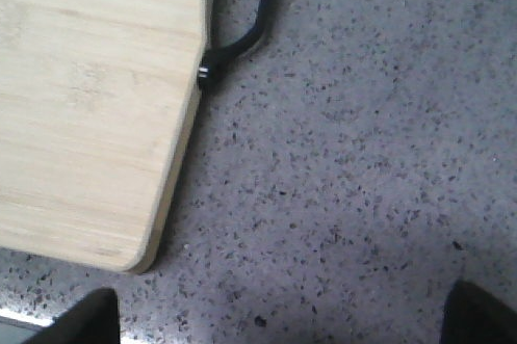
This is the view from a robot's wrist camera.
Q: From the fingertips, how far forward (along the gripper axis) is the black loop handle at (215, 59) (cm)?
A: 11.7 cm.
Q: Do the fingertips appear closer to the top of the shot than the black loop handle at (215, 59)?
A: No.
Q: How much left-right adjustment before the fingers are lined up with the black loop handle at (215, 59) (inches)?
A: Left by 1.1 in.
